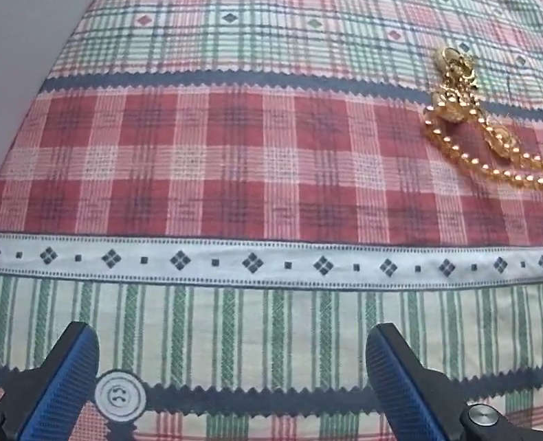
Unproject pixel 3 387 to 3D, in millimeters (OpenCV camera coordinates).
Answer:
(-121, 78, 156)

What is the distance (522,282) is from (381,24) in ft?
0.577

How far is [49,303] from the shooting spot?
172 millimetres

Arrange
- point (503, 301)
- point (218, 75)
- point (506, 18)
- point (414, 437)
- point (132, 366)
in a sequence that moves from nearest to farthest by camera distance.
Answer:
point (414, 437), point (132, 366), point (503, 301), point (218, 75), point (506, 18)

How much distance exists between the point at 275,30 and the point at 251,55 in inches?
1.00

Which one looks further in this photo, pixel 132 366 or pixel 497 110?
pixel 497 110

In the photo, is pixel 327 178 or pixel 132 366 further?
pixel 327 178

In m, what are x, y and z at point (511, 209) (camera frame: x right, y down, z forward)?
(0.136, -0.006, 0.213)

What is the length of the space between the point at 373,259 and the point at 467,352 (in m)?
0.067

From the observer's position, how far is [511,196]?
21.5cm

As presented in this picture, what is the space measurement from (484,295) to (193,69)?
19.4cm

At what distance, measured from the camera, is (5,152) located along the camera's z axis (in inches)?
7.52

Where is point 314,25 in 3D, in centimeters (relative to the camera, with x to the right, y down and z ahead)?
(2.8, -11.7, 23.8)

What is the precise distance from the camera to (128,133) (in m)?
0.204

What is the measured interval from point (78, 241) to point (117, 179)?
36 mm

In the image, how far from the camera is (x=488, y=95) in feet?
0.781

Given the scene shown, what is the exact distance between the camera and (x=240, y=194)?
0.649 feet

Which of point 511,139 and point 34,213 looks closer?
point 34,213

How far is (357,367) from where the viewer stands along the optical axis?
0.586 ft

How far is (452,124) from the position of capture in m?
0.224

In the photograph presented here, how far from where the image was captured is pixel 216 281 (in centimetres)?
18.4

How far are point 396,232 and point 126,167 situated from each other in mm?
135

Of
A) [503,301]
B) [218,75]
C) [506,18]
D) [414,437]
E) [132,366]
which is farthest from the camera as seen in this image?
[506,18]
